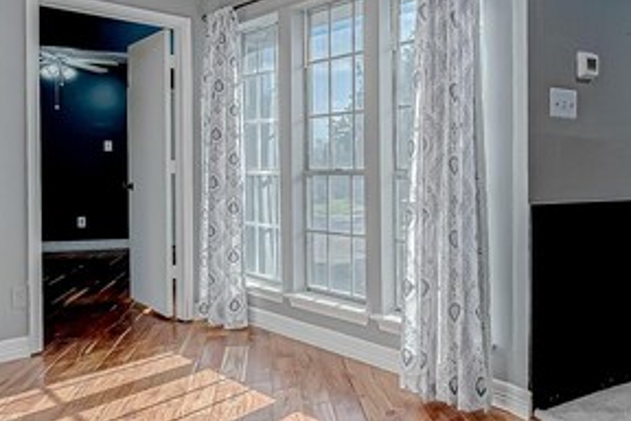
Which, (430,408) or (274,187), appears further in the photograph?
(274,187)

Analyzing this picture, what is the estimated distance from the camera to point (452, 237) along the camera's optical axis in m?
2.62

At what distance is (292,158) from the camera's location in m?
3.95

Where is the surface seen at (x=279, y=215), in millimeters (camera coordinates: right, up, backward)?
(-202, -9, -4164)

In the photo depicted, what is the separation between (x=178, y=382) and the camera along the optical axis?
3.41 metres

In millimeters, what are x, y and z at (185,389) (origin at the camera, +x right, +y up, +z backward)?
(-589, -843, -3308)

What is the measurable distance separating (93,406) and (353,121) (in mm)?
1882

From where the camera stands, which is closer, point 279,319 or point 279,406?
point 279,406

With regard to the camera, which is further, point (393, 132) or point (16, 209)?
point (16, 209)

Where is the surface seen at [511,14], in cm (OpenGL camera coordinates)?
(87, 87, -243)

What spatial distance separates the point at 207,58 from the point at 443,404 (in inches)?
111

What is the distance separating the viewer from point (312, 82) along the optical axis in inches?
152

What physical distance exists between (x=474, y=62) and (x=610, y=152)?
0.82 metres

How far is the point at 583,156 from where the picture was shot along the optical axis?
2.58 metres

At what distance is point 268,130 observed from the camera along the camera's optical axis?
171 inches

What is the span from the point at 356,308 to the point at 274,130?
4.55 ft

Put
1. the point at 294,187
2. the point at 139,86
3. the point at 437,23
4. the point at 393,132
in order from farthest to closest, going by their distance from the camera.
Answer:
1. the point at 139,86
2. the point at 294,187
3. the point at 393,132
4. the point at 437,23

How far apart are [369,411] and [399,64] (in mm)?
1749

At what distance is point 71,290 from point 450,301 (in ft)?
14.4

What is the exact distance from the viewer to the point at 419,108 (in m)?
2.77

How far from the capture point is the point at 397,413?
2.77 meters

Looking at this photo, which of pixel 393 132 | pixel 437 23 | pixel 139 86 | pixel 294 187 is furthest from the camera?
pixel 139 86

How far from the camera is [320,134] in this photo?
3.83 meters
